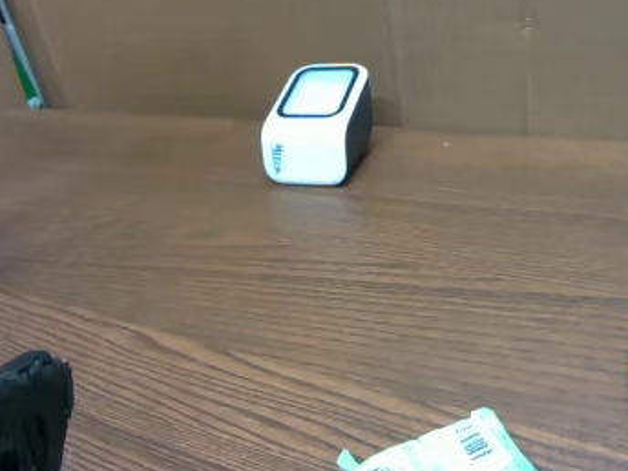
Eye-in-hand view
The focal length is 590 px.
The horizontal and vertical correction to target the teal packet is 1.6 in right and 6.3 in down.
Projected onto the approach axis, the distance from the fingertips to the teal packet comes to 4.5 in.
